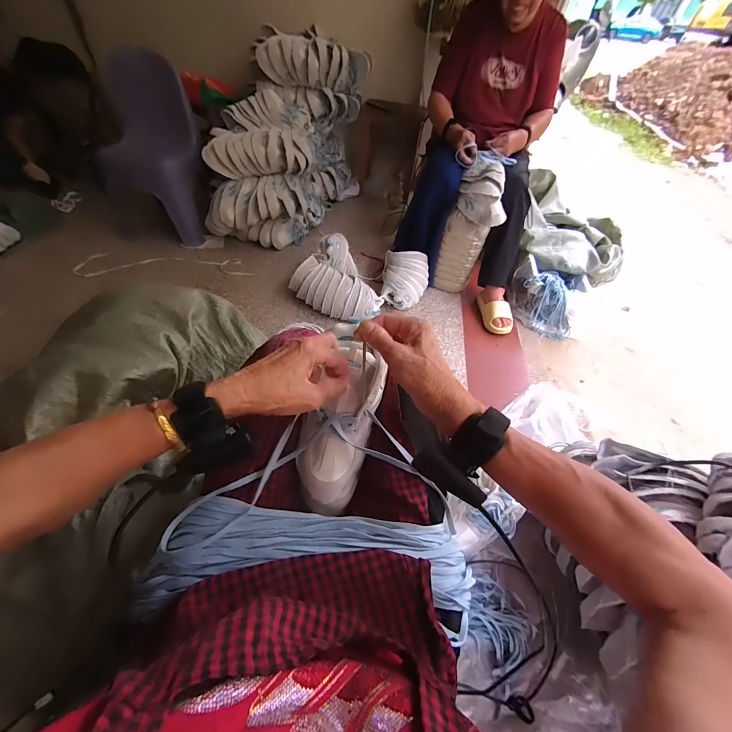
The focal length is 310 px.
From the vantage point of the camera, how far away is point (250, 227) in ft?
4.495

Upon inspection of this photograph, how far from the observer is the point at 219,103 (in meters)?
1.328

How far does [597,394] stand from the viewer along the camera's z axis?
1130 mm

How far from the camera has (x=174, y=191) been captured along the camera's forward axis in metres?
1.271

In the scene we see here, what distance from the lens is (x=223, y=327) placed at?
0.814 m

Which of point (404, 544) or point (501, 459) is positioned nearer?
point (501, 459)

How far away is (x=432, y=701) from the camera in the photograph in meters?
0.200

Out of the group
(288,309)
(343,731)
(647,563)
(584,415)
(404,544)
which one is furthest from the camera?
(288,309)

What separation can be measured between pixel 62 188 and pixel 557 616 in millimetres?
2583

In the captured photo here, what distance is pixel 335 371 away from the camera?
361mm

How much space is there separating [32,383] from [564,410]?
1.312 metres

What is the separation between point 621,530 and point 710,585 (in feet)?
0.164

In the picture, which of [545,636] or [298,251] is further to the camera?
[298,251]

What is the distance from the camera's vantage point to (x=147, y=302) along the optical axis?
2.475 ft

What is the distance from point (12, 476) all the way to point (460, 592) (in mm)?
416

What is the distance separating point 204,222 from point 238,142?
0.381m

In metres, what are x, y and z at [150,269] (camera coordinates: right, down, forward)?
(-0.901, -0.404, 1.301)

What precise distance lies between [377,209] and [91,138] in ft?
4.613

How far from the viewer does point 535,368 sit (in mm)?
1070

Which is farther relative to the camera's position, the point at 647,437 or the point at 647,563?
the point at 647,437

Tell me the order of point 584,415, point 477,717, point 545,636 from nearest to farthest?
1. point 477,717
2. point 545,636
3. point 584,415

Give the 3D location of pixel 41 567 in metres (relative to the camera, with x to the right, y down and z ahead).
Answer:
(-0.505, 0.314, 0.485)

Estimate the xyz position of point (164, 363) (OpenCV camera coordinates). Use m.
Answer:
(-0.439, -0.005, 0.679)
